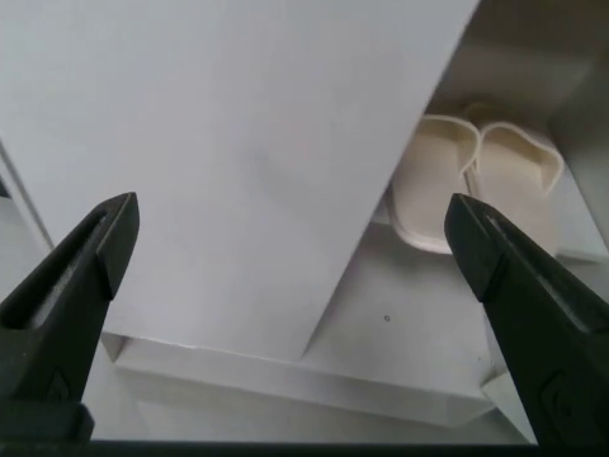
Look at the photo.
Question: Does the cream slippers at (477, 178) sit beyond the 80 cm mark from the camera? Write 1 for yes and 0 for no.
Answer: 0

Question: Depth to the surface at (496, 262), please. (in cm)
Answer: 10 cm.

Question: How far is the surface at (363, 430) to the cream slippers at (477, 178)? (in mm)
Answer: 374 mm.

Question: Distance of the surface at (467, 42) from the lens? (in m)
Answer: 0.45 m.

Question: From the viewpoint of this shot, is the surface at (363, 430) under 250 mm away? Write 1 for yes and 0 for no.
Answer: 0

